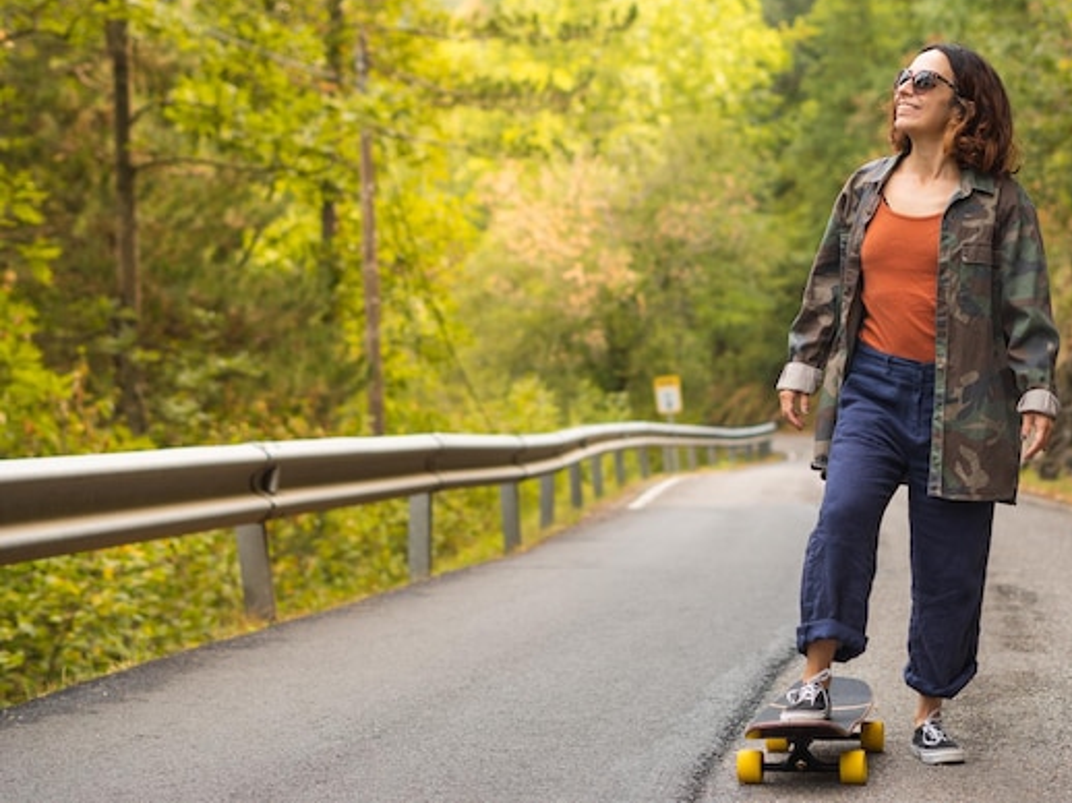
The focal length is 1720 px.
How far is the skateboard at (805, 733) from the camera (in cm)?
460.2
